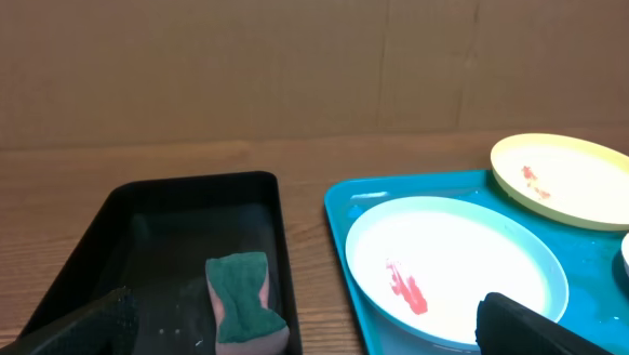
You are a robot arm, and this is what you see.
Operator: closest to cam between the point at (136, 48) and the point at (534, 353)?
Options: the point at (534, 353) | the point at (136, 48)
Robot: the point at (534, 353)
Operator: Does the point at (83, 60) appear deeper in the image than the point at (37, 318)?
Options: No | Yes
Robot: Yes
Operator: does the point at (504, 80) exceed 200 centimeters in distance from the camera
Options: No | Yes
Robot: No
